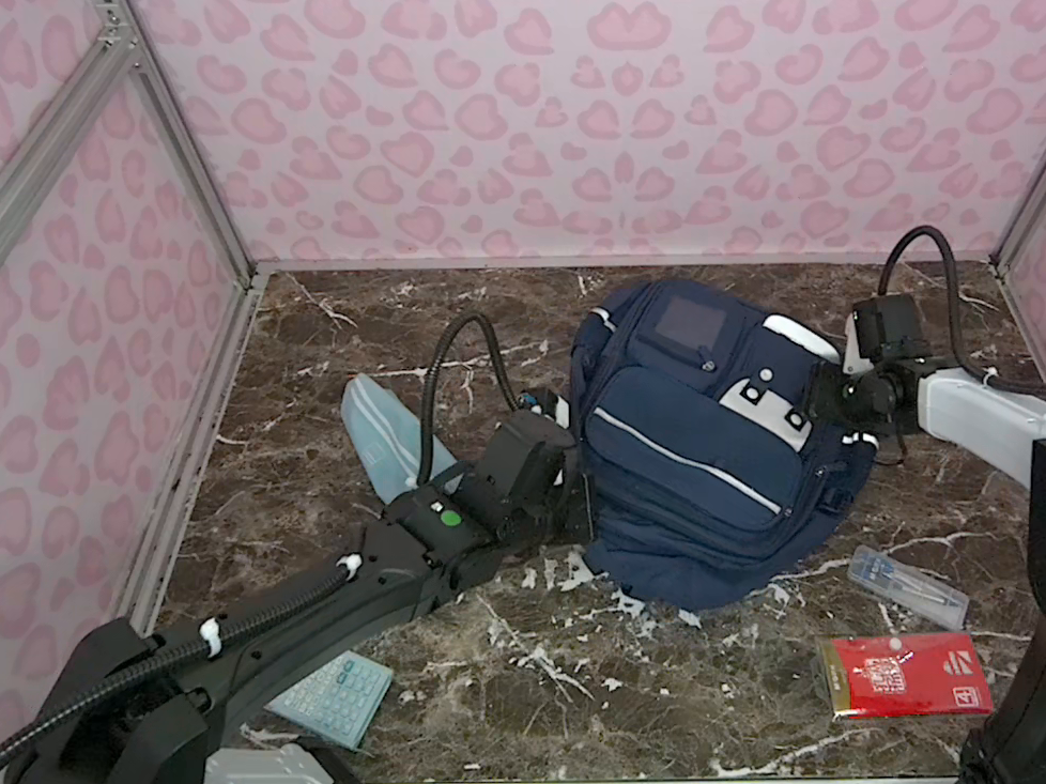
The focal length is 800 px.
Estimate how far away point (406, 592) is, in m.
0.55
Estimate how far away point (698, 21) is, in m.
0.98
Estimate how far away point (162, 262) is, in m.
1.07
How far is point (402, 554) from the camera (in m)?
0.56
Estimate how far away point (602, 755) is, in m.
0.80
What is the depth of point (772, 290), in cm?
119.6
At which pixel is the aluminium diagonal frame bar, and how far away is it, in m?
(111, 48), 0.913 m
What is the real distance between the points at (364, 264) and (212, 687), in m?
0.88
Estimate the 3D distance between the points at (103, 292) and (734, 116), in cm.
81.6
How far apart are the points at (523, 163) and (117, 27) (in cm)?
51.3
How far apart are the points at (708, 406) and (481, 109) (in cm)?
49.2
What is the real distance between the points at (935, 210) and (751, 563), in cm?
64.7
